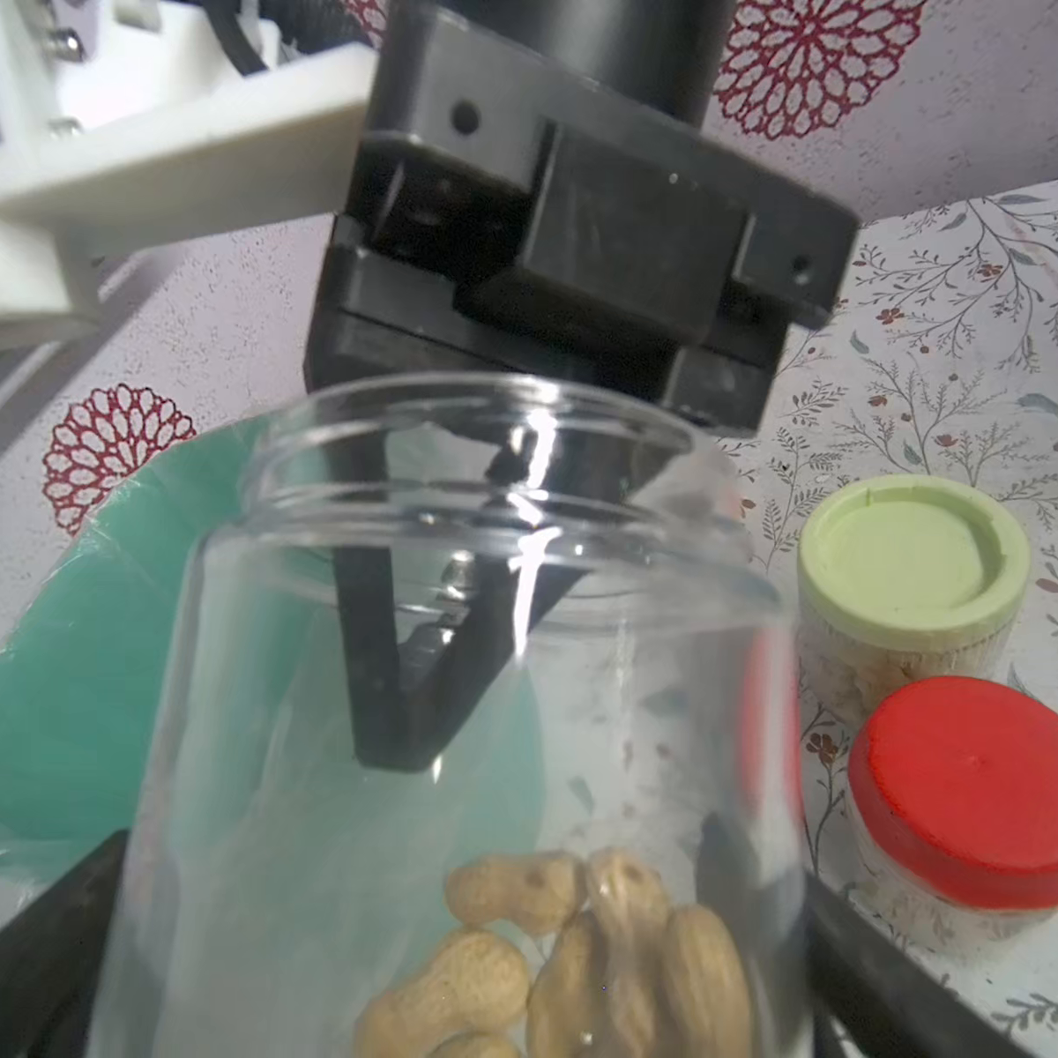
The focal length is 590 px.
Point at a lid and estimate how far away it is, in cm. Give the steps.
Pixel: (977, 777)
Opposite edges: (924, 883), (1042, 704)
Apparent size = √((1042 - 924)² + (883 - 704)²) = 214 px
Actual size ≈ 7.6 cm
Depth = focal length × actual size / apparent size = 590 × 7.6 / 214 = 21.0 cm
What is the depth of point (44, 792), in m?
0.254
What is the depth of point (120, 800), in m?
0.281
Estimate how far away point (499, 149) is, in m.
0.069
